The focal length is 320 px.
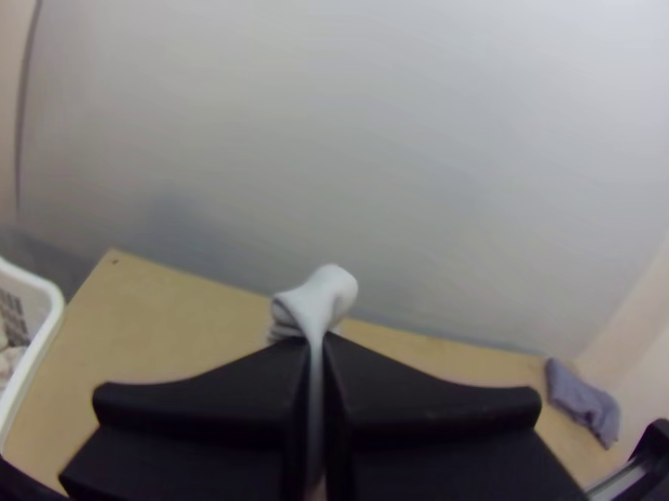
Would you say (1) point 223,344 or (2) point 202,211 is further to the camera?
(2) point 202,211

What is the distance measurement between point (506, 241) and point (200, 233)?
0.64m

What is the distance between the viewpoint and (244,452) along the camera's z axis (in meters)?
0.04

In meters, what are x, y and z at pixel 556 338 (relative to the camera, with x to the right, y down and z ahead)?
(0.762, 0.292, 0.874)

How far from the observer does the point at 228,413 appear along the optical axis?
0.120 feet

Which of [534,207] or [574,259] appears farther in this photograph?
[574,259]

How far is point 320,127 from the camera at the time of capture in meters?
0.49

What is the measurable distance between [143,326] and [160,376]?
0.08 m

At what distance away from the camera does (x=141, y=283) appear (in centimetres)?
40.0

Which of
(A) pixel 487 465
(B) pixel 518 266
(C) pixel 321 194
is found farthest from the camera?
(B) pixel 518 266

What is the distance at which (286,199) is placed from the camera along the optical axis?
550 millimetres

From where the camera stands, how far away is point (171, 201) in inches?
20.76

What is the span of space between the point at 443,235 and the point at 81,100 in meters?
0.76

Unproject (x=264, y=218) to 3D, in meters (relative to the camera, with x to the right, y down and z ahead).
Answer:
(-0.125, -0.058, 0.564)

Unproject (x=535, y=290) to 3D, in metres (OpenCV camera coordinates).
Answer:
(0.543, 0.105, 0.736)

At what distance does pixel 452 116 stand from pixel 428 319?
0.47m

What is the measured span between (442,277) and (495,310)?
22.0 centimetres

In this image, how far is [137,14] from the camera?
1.130 feet

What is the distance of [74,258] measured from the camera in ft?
1.83

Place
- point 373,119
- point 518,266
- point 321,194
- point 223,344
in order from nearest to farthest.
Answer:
point 223,344 → point 373,119 → point 321,194 → point 518,266

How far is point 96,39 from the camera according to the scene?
350mm

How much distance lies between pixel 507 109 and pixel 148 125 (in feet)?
2.09
